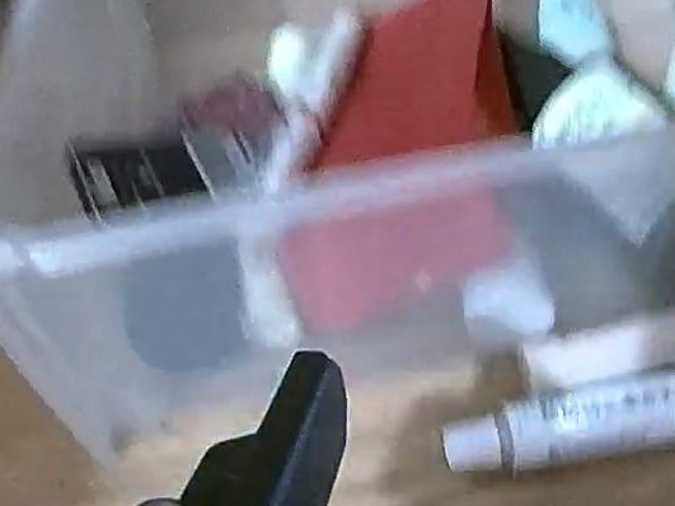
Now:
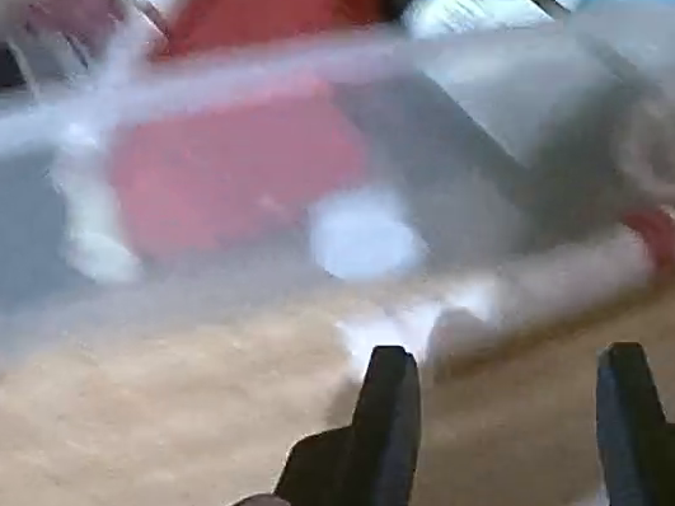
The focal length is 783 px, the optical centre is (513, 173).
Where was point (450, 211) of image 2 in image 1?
[581, 285]
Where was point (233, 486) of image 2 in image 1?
out of view
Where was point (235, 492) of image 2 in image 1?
out of view
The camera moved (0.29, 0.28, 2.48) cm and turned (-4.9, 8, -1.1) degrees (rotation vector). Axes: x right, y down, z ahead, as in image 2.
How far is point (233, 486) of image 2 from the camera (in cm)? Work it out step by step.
Same point in image 1: out of view, so can't triangulate
Depth by eye ≈ 13.5 cm
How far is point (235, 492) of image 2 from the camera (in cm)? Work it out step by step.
Same point in image 1: out of view, so can't triangulate
Depth by eye ≈ 13.5 cm
